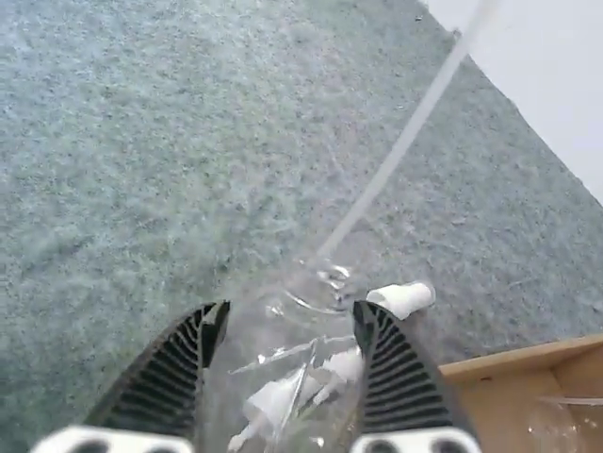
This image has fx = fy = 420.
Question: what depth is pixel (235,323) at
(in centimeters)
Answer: 23.0 centimeters

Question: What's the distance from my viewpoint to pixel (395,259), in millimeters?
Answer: 281 millimeters

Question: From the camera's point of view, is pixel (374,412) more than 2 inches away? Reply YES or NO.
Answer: YES

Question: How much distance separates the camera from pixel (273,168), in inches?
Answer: 11.3 inches

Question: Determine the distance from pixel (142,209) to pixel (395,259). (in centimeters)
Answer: 16.0 centimeters

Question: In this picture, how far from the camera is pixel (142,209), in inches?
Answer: 9.7 inches

